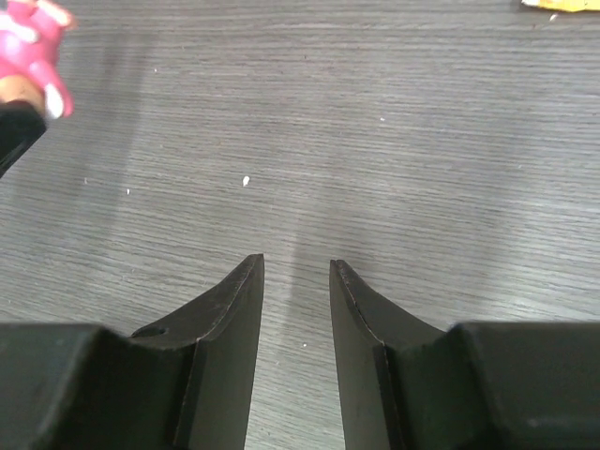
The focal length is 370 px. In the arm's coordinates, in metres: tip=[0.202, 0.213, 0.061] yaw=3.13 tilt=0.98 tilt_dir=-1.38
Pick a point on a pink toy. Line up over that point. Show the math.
Pink toy: pixel (34, 25)
Going straight down, the gripper lands at: (322, 265)
Error right in the picture ≈ -0.117 m
Error up in the picture ≈ 0.108 m
Picture right, in the arm's axes = (cos(yaw), sin(yaw)) = (cos(3.13), sin(3.13)) = (-1.000, 0.012)
Picture up, in the arm's axes = (-sin(yaw), cos(yaw)) = (-0.012, -1.000)
Move = error right · picture right + error up · picture up = -0.117 · (-1.000, 0.012) + 0.108 · (-0.012, -1.000) = (0.116, -0.109) m
Goal = tip + move = (0.202, 0.213) + (0.116, -0.109) = (0.318, 0.104) m
Length of the move = √(0.116² + (-0.109)²) = 0.159 m
Lined up to begin with (within 0.02 m)? 0.159 ≥ 0.02, so no
